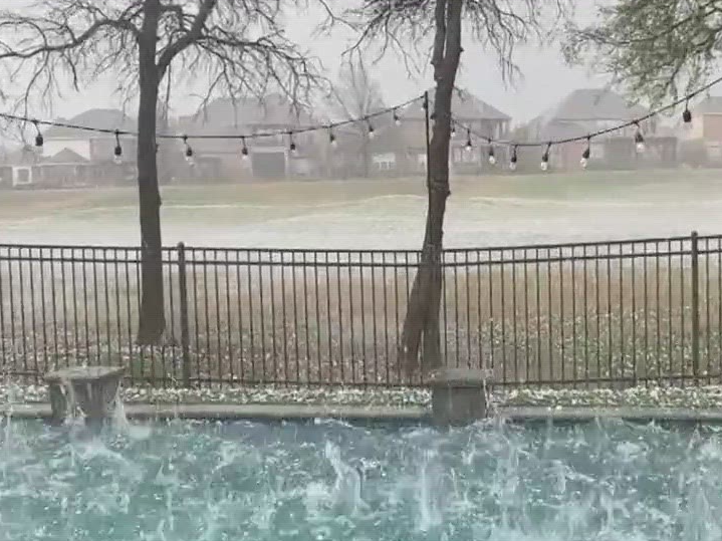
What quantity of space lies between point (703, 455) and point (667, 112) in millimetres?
6993

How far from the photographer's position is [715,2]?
12761 mm

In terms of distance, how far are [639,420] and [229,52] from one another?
8.45 m

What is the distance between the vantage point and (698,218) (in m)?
16.1

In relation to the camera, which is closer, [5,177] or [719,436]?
[719,436]

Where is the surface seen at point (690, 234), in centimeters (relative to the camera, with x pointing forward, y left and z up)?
(1093, -373, 41)

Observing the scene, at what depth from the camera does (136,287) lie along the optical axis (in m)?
18.6

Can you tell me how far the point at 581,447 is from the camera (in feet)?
27.3

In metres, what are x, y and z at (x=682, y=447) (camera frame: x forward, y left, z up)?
(8.14, -2.71, -1.48)

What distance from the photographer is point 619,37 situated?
13960mm

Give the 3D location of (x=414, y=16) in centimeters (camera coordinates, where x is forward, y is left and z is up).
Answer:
(1329, -74, 340)

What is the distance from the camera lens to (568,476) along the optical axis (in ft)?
24.6

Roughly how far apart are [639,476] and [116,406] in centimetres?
513

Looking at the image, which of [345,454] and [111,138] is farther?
[111,138]

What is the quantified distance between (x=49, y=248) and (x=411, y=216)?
696cm

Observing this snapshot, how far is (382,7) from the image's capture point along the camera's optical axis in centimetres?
1318

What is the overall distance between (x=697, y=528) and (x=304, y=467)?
10.6 feet

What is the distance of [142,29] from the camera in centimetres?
1429

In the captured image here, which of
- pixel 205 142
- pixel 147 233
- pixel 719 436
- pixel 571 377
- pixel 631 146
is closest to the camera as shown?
pixel 719 436

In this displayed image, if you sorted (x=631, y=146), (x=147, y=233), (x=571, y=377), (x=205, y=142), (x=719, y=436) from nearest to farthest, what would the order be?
1. (x=719, y=436)
2. (x=571, y=377)
3. (x=147, y=233)
4. (x=631, y=146)
5. (x=205, y=142)

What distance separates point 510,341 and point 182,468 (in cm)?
723

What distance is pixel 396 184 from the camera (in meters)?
17.4

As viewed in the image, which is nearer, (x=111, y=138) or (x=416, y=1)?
(x=416, y=1)
